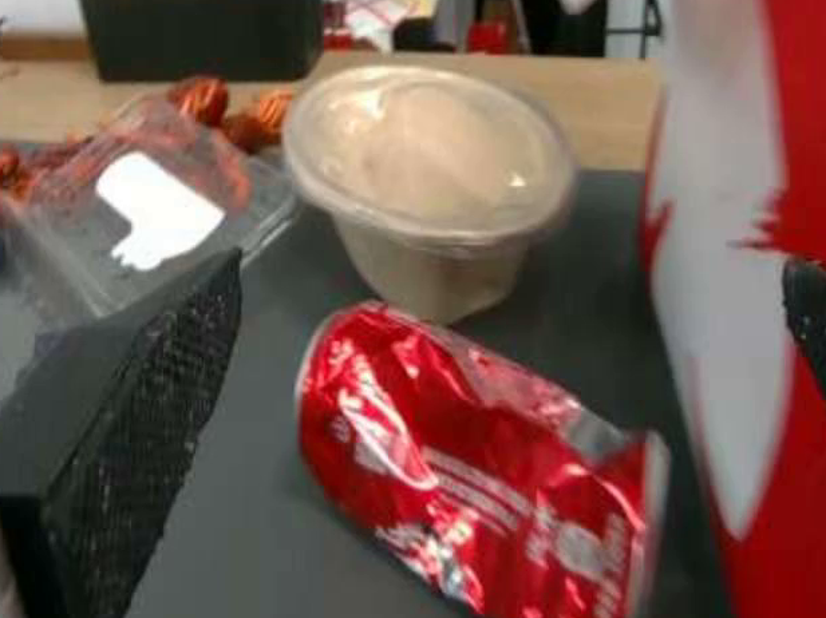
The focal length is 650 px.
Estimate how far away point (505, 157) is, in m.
0.380
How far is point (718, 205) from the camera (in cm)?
20.5
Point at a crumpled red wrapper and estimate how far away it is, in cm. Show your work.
Pixel: (479, 468)
Edge pixels: (297, 386), (652, 571)
Apparent span = √((652 - 297)² + (571 - 386)²) = 400 px
Actual span ≈ 14.0 cm
Depth = focal length · actual span / apparent span = 650 · 14.0 / 400 = 22.8 cm
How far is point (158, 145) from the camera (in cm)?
45.8
